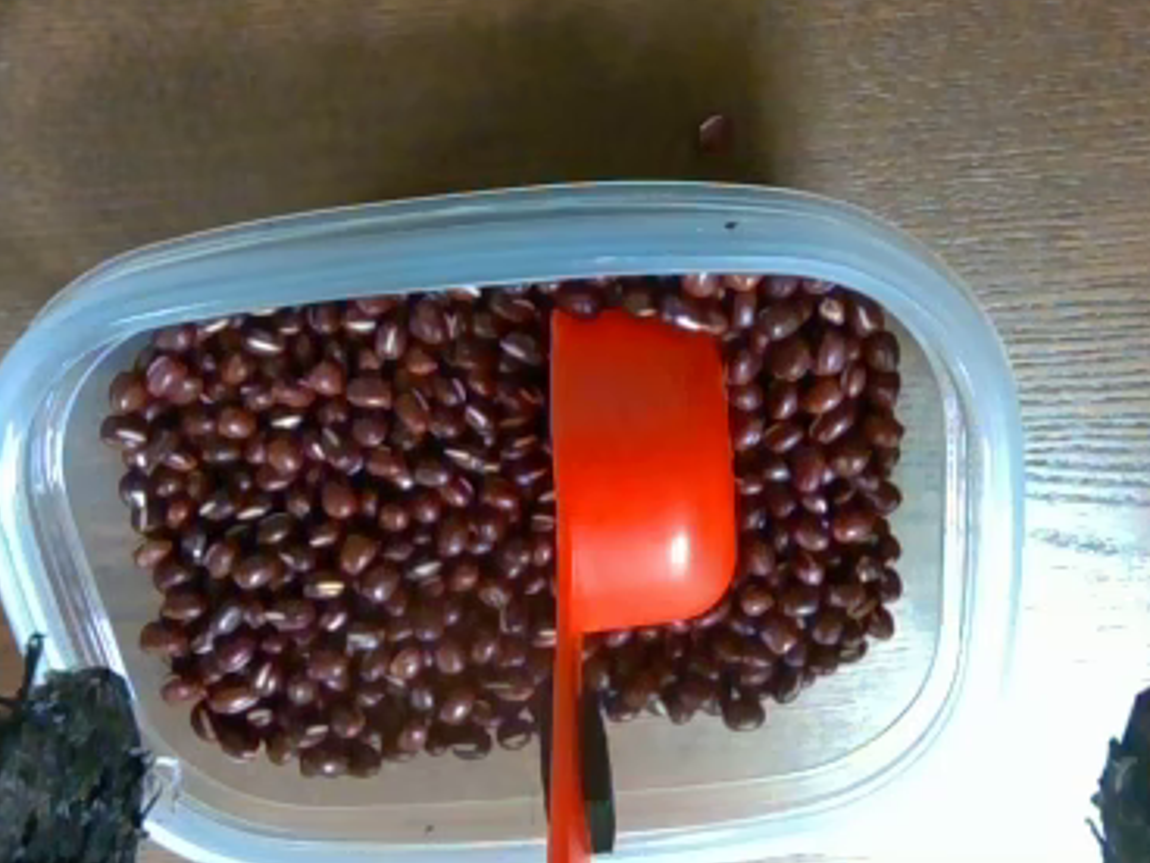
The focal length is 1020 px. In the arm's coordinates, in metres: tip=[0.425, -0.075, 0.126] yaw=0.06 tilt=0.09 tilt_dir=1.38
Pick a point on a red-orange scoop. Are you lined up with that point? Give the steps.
Red-orange scoop: at (635, 373)
Where the gripper would land: (630, 438)
Error right in the image ≈ 0.001 m
Error up in the image ≈ 0.008 m
Image right, in the arm's axes = (cos(yaw), sin(yaw)) = (cos(0.06), sin(0.06)) = (0.998, 0.060)
Image up, in the arm's axes = (-sin(yaw), cos(yaw)) = (-0.060, 0.998)
Move = error right · image right + error up · image up = 0.001 · (0.998, 0.060) + 0.008 · (-0.060, 0.998) = (0.001, 0.008) m
New position = tip + move = (0.425, -0.075) + (0.001, 0.008) = (0.426, -0.067) m
Length of the move = √(0.001² + 0.008²) = 0.008 m
Lined up (within 0.02 m)? 0.008 < 0.02, so yes
